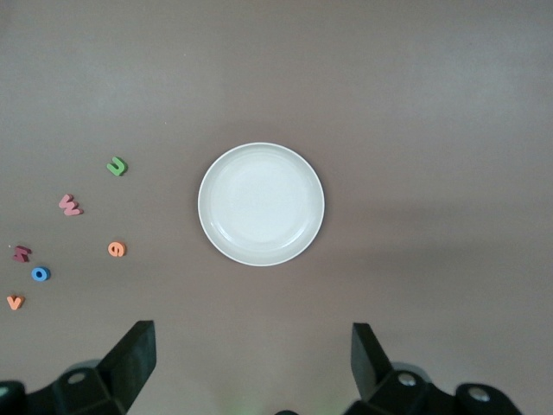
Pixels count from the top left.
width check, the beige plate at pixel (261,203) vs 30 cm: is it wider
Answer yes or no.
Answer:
no
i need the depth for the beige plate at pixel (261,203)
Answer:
approx. 54.4 cm
